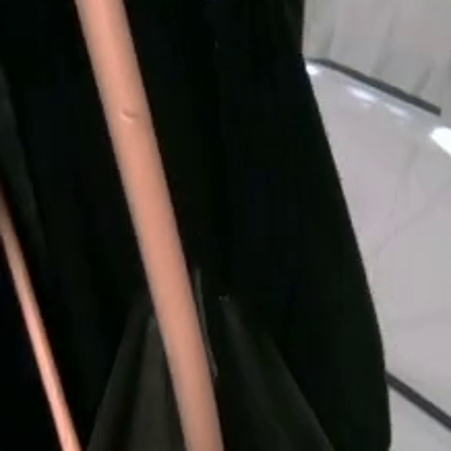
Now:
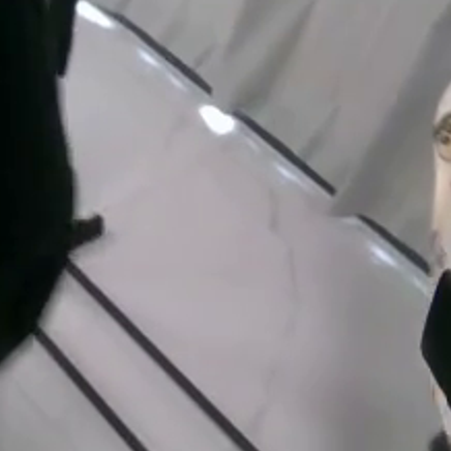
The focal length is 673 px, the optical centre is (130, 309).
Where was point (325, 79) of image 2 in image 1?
out of view
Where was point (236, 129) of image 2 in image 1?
out of view
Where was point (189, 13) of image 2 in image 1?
[399, 39]
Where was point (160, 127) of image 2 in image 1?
[391, 164]
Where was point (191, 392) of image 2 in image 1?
out of view
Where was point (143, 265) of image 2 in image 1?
[404, 318]
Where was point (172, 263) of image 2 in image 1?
[436, 310]
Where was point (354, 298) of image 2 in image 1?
out of view
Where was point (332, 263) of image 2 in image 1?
out of view
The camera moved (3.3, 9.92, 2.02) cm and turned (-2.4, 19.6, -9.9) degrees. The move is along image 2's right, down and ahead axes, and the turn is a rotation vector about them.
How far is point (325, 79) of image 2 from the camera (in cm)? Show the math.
Match in image 1: out of view, so can't triangulate
Estimated depth ≈ 149.9 cm
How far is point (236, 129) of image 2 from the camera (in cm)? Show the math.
Match in image 1: out of view, so can't triangulate
Estimated depth ≈ 165.5 cm
